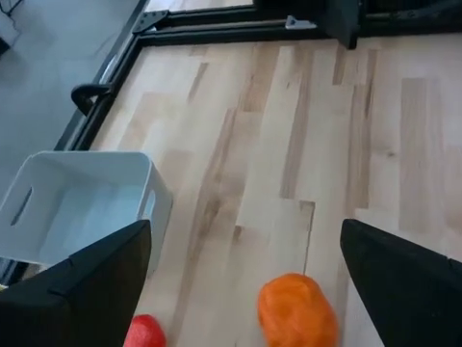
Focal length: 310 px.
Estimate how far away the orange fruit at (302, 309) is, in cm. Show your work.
True size: about 6.3 cm
Opposite edges: (258, 309), (333, 309)
Size in pixels = 333 - 258 = 75 px
Distance = focal length * true size / size in pixels = 310 * 6.3 / 75 = 26.0 cm
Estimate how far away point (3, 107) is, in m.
2.241
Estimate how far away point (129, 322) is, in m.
0.089
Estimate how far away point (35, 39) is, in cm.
261.2
